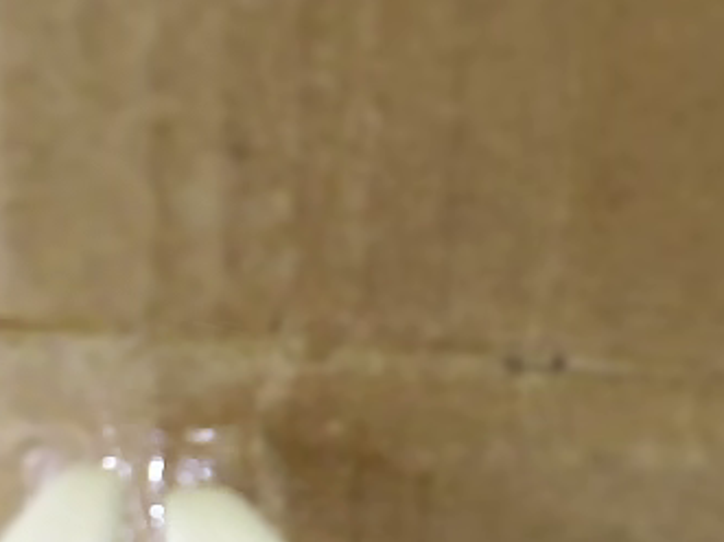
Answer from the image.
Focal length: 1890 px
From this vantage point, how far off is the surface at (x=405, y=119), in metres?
about 0.08 metres
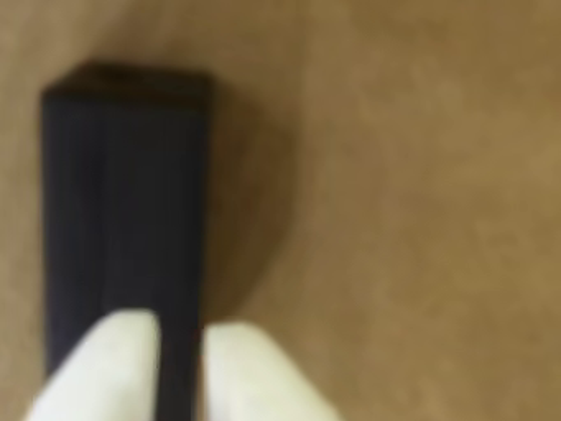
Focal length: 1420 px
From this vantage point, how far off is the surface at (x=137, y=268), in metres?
about 0.12 metres
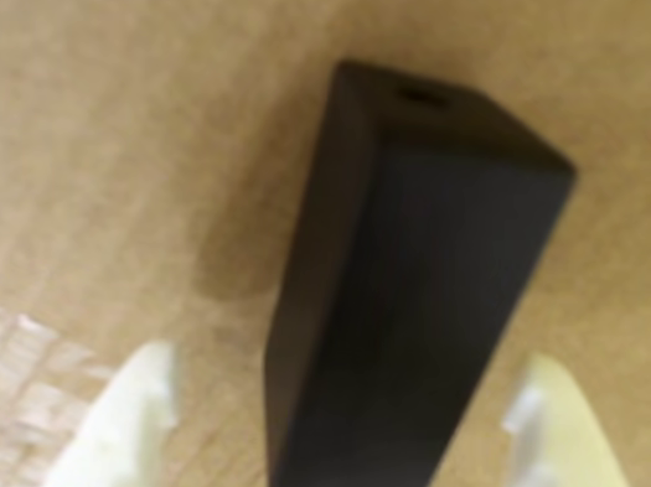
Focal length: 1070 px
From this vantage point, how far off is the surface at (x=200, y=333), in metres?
about 0.09 metres
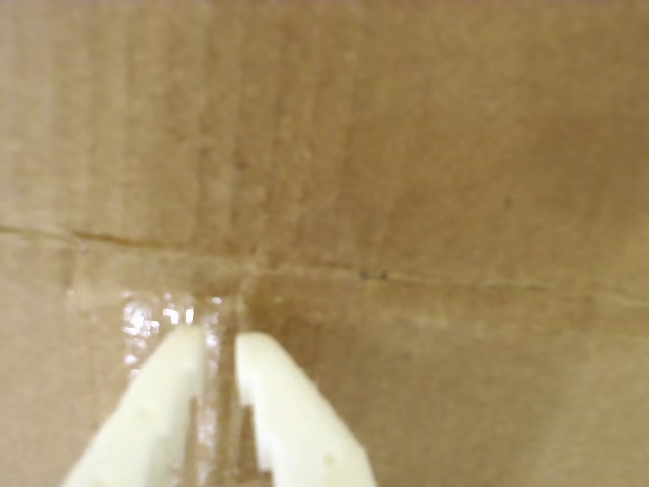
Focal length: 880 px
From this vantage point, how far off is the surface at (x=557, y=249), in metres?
about 0.08 metres
